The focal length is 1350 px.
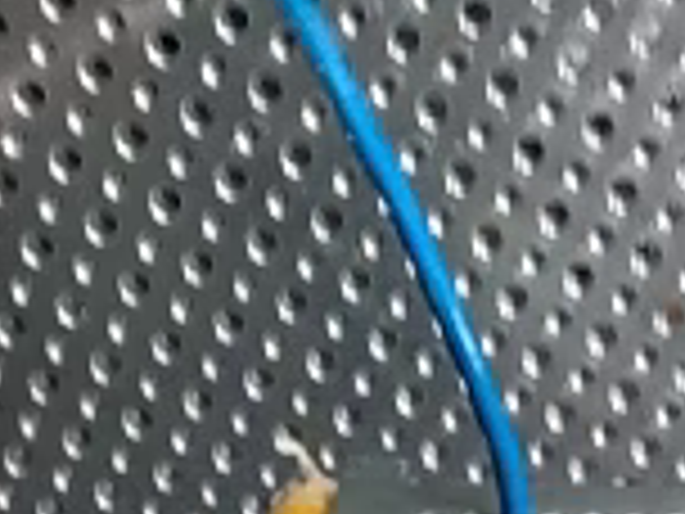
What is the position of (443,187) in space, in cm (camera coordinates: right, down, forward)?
(2.7, -1.9, 36.3)

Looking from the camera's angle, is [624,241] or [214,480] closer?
[624,241]

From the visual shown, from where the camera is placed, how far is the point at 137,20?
36.1cm

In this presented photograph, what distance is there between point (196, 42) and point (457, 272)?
9.1cm

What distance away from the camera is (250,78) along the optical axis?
1.186 ft

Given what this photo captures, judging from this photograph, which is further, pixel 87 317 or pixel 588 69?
pixel 87 317

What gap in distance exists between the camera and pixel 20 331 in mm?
405

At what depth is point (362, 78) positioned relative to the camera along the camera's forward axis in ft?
1.170

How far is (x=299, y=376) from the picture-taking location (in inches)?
15.41

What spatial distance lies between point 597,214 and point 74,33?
0.467 feet

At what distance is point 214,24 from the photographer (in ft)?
1.175

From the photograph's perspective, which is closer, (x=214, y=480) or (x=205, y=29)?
(x=205, y=29)

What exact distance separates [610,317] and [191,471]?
133 mm

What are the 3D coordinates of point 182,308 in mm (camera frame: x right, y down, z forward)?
(-44, 15, 393)

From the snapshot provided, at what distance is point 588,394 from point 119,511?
5.77 inches

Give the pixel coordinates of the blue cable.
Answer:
[358, 137]

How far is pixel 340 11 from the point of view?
352 millimetres

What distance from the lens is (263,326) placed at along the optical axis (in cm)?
38.7
